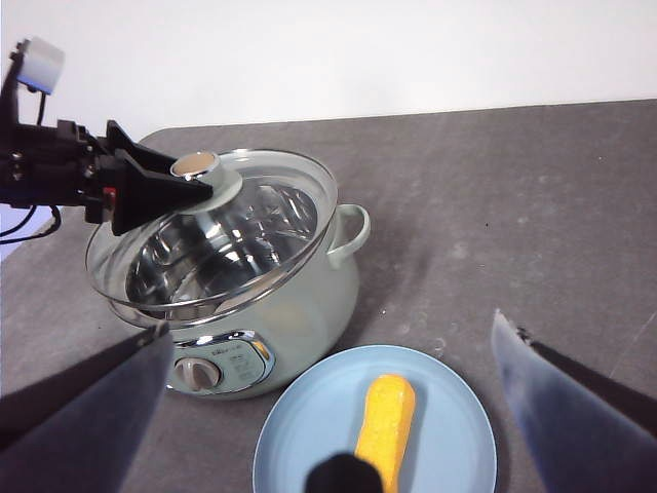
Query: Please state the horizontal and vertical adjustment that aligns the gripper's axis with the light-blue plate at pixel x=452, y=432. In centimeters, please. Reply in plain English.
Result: Aligning the claw with the light-blue plate at pixel x=452, y=432 in the gripper frame takes 9.8 cm to the right and 21.8 cm down.
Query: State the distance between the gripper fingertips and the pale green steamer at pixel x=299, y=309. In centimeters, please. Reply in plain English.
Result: Measured from the fingertips, the pale green steamer is 28.2 cm away.
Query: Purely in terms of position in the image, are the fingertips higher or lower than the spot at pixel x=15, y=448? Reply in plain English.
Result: The fingertips are higher in the image.
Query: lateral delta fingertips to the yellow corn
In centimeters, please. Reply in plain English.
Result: The side offset from the fingertips to the yellow corn works out to 4.1 cm to the right.
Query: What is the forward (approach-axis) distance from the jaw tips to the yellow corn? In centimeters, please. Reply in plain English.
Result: Measured along the approach axis, the fingertips are short of the yellow corn by 18.9 cm.
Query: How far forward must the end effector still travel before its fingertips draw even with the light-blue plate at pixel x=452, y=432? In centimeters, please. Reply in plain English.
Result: In the pointing direction, the distance still to close between the jaws and the light-blue plate is 19.3 cm.
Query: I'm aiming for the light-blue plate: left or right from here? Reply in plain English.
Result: Horizontally, the light-blue plate is offset from the gripper to the right.
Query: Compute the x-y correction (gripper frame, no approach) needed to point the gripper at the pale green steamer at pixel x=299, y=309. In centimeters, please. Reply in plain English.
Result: To center the pale green steamer at pixel x=299, y=309 on the tool axis, the gripper moves 3.3 cm to the left and 13.0 cm down.
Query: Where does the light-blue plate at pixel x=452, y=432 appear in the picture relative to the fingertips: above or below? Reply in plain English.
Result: The light-blue plate at pixel x=452, y=432 appears below the fingertips in the picture.
